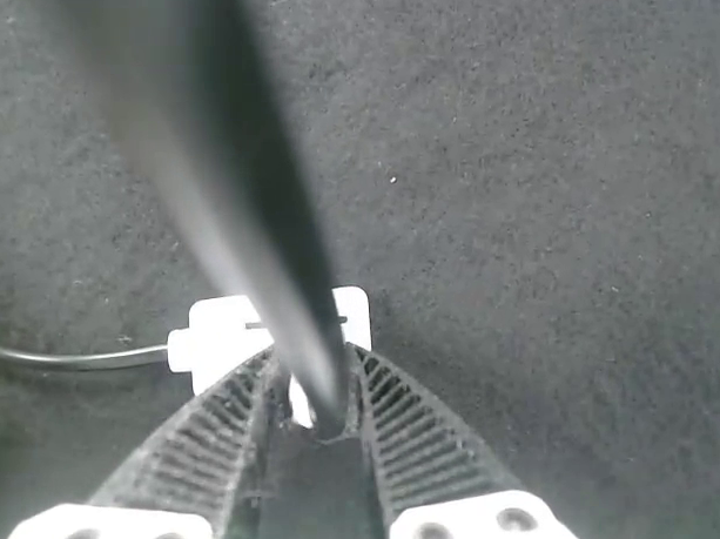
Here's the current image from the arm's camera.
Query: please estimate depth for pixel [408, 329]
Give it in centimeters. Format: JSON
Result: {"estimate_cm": 16.3}
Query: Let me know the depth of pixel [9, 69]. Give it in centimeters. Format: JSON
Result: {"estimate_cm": 15.9}
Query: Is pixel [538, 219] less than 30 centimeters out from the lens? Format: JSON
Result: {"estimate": true}
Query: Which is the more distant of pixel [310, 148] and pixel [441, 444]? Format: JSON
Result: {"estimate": "pixel [310, 148]"}
